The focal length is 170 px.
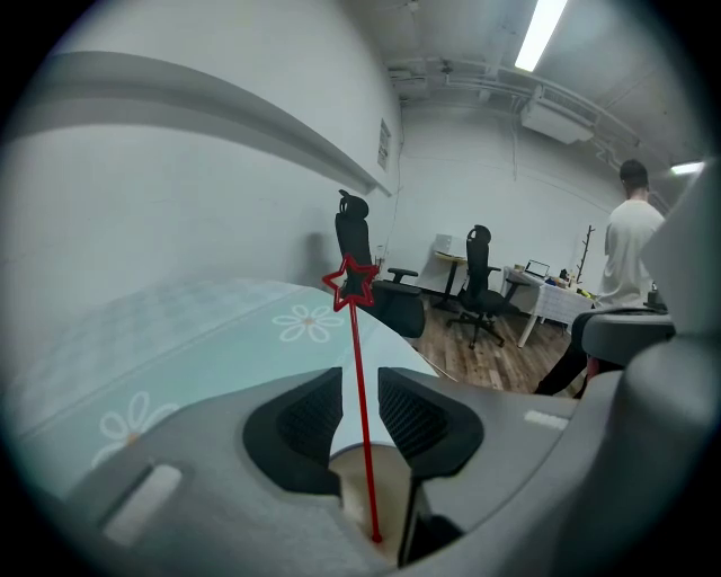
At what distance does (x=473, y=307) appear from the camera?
1.49 metres

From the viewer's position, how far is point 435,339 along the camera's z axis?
1.62 meters

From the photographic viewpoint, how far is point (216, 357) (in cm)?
23.6

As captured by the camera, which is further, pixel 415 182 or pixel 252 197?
pixel 415 182

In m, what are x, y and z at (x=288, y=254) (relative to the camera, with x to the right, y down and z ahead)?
(-0.468, -0.212, 1.057)

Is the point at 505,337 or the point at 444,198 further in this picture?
the point at 444,198

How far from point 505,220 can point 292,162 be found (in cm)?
272.7

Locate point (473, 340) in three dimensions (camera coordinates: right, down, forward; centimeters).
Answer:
(116.7, 56.3, 152.2)

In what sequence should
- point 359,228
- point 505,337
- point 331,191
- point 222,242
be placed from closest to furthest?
point 222,242 → point 359,228 → point 331,191 → point 505,337

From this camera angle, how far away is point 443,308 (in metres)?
2.23

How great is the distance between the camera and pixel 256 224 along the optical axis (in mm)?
780

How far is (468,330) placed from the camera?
1779 mm

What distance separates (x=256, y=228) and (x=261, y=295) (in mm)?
526

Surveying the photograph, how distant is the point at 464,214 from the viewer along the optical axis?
2139mm

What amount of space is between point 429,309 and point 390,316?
4.674 feet

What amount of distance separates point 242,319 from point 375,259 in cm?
219.1

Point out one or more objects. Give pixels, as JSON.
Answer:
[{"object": "star stick", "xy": [358, 371]}, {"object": "tan cup", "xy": [364, 491]}]

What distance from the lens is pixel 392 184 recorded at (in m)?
2.27
